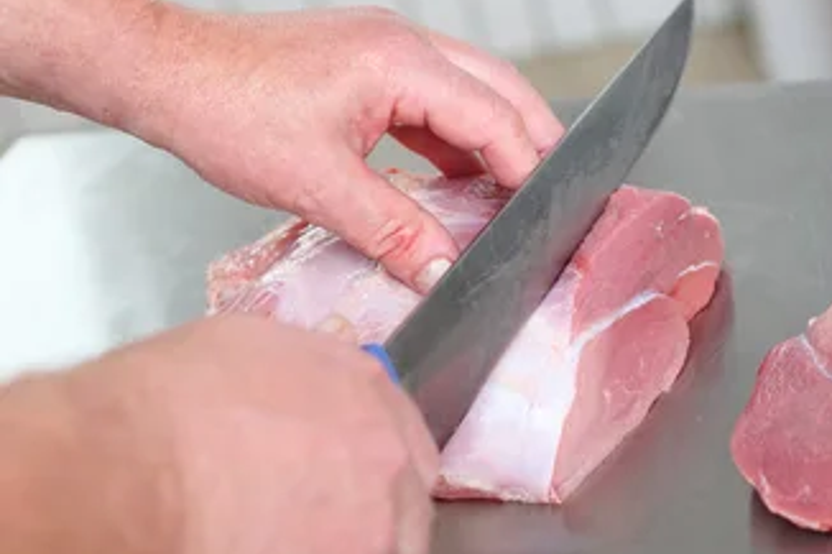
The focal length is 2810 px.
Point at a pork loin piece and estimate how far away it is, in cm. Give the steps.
Location: (547, 358)
Opposite edges: (210, 292), (685, 348)
Apparent span = sqrt((685 - 210)^2 + (348 - 292)^2) = 478 px
Actual span ≈ 18.1 cm
Distance = focal length * actual span / apparent span = 2810 * 18.1 / 478 = 106.4 cm
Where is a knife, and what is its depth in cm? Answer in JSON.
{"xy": [488, 289], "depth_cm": 100.1}
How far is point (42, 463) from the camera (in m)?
0.833
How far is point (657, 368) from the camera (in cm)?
106.8
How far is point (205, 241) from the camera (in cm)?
124.6
